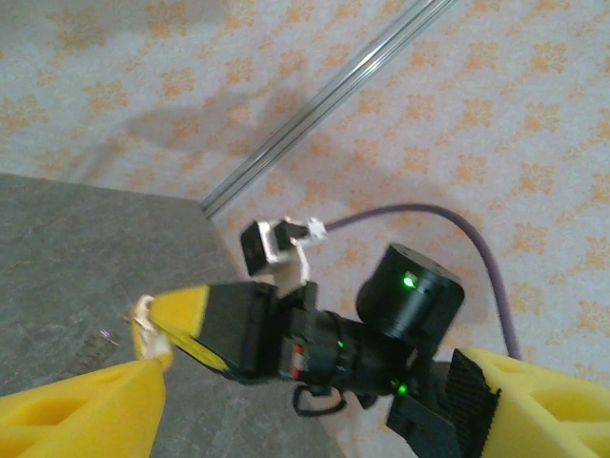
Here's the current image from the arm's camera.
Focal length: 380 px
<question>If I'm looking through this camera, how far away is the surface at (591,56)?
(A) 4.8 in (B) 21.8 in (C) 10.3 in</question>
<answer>(B)</answer>
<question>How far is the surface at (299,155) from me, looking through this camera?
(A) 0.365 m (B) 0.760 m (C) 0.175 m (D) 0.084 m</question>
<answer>(B)</answer>
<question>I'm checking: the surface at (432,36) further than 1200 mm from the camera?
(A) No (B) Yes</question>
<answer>(A)</answer>
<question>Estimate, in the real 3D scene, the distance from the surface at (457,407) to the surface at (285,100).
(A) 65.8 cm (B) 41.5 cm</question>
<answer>(A)</answer>
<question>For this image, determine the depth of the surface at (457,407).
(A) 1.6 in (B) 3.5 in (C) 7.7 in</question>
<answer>(B)</answer>
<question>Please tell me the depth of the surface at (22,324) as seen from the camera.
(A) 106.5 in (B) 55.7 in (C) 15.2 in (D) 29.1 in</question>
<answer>(C)</answer>
